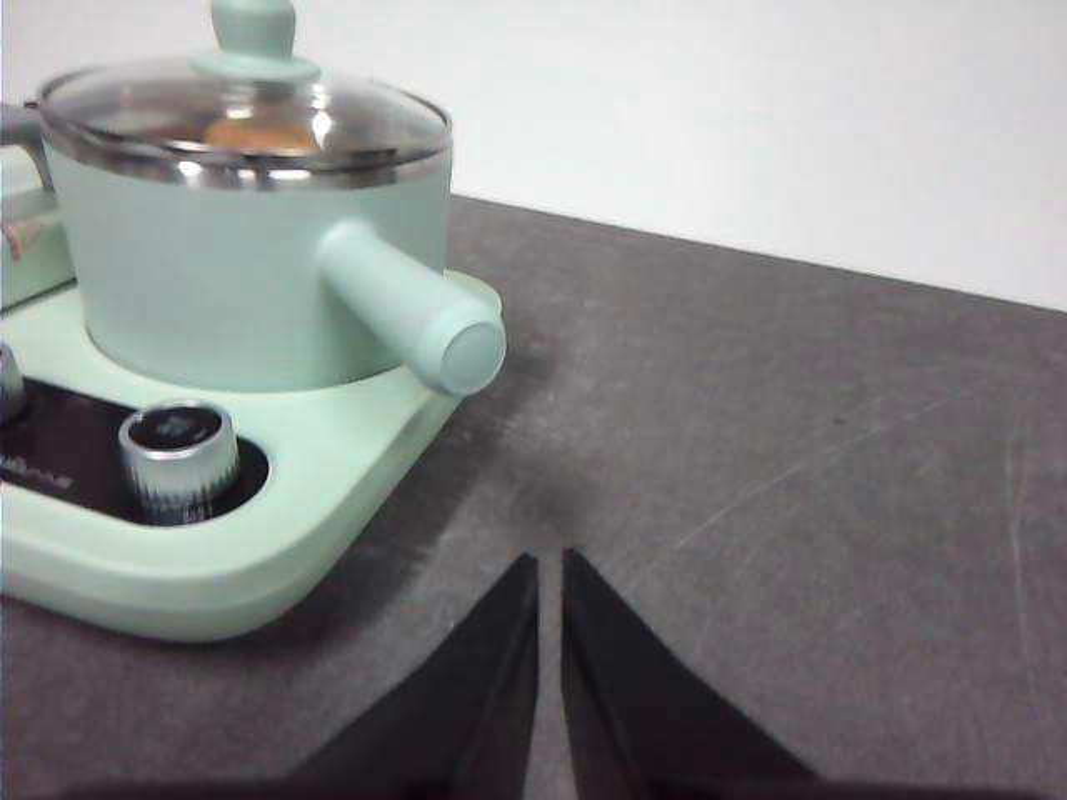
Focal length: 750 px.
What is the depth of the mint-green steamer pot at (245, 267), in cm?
28.8
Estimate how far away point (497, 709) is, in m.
0.08
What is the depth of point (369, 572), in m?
0.30
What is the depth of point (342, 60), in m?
0.71
